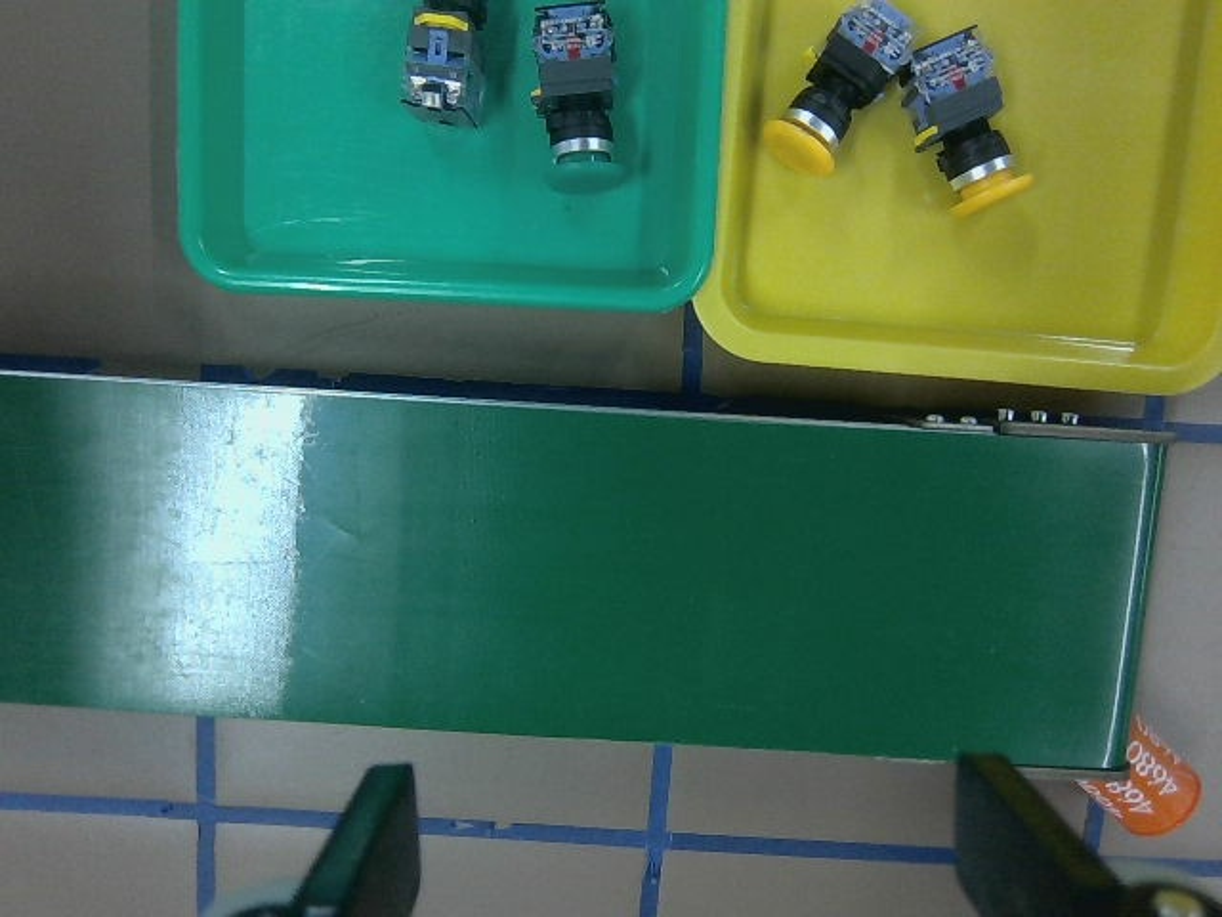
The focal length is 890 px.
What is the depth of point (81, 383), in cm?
37.8
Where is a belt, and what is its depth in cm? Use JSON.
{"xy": [571, 575], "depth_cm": 38.9}
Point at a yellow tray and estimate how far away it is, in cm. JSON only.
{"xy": [1070, 287], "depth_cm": 43.9}
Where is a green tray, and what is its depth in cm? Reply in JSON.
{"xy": [289, 232], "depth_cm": 43.2}
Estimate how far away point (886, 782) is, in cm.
47.6
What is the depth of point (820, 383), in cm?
44.7
